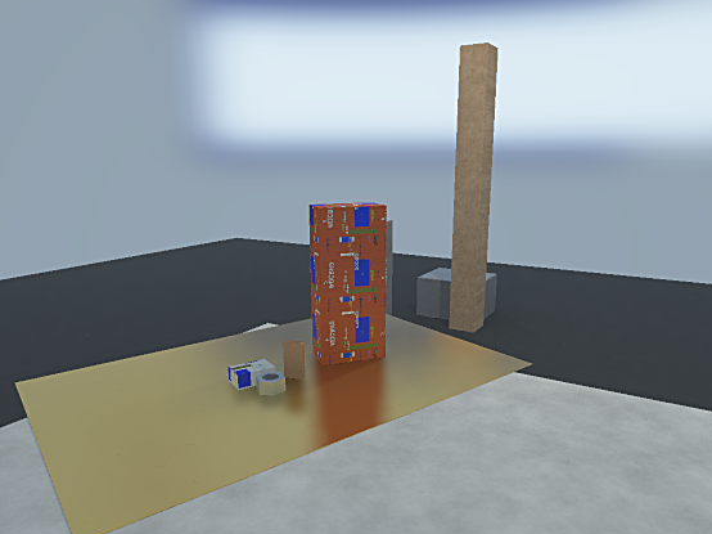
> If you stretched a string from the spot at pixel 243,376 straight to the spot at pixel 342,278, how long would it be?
~8in
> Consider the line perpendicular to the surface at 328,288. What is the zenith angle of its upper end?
~90 deg
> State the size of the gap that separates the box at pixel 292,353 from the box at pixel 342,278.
~2in
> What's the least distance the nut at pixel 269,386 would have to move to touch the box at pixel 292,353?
~1in
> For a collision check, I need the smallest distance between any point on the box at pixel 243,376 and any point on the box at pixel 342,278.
~4in
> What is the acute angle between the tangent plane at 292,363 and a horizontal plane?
~90 deg
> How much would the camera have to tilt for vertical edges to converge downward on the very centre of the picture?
~79 deg
